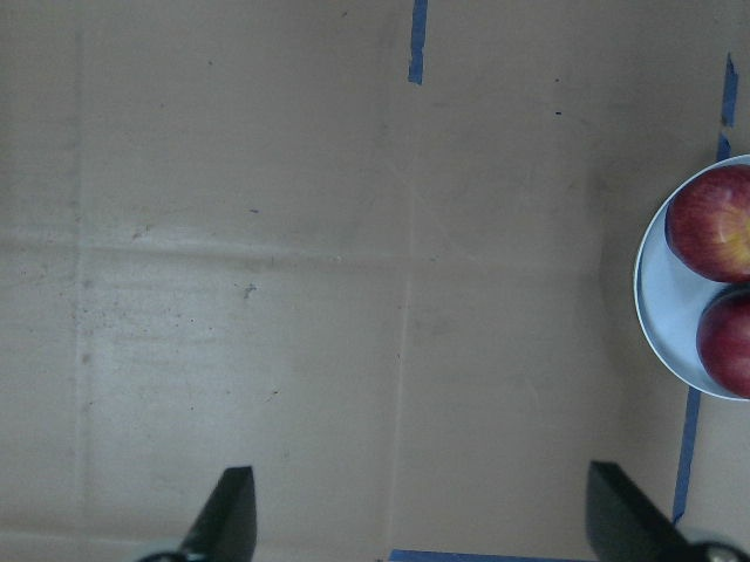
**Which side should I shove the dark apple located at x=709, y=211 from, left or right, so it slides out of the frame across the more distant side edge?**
right

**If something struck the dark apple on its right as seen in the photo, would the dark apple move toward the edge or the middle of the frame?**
the middle

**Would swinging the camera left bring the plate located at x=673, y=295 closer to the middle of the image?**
no

